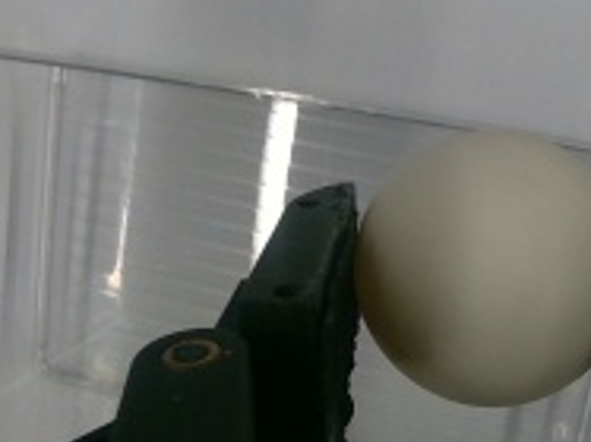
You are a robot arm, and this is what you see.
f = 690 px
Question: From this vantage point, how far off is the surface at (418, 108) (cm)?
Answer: 27.8 centimeters or so.

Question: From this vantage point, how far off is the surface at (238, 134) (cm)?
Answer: 30.5 centimeters or so.

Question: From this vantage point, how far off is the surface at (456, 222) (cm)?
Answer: 7.8 centimeters or so.

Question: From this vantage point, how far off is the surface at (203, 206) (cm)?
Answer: 31.8 centimeters or so.

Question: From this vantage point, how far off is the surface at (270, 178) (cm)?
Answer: 30.4 centimeters or so.

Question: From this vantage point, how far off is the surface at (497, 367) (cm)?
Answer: 7.7 centimeters or so.

